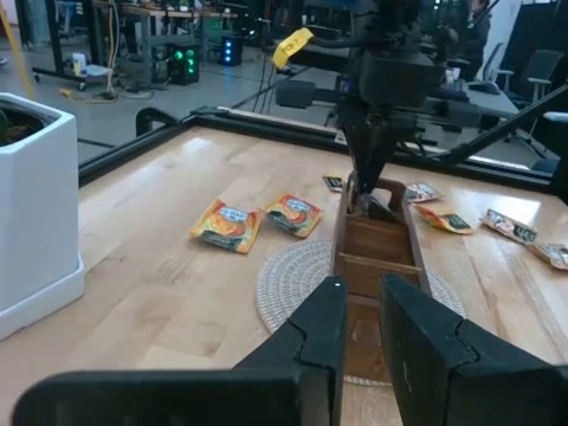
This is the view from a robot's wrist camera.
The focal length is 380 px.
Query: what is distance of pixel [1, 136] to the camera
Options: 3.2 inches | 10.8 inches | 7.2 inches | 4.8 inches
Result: 10.8 inches
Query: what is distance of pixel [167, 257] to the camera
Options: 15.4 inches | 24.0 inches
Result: 15.4 inches
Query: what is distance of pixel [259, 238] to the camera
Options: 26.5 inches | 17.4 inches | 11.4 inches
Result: 17.4 inches
